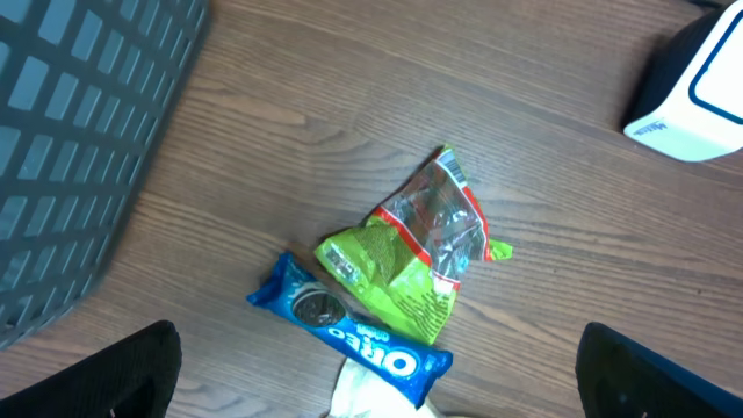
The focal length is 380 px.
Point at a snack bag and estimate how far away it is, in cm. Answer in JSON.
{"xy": [398, 259], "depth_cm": 34.5}
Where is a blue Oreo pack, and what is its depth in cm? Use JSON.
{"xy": [409, 364], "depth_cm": 34.2}
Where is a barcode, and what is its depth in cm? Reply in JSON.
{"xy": [447, 161], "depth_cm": 35.6}
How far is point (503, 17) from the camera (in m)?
0.388
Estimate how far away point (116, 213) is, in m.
0.321
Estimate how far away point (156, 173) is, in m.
0.367
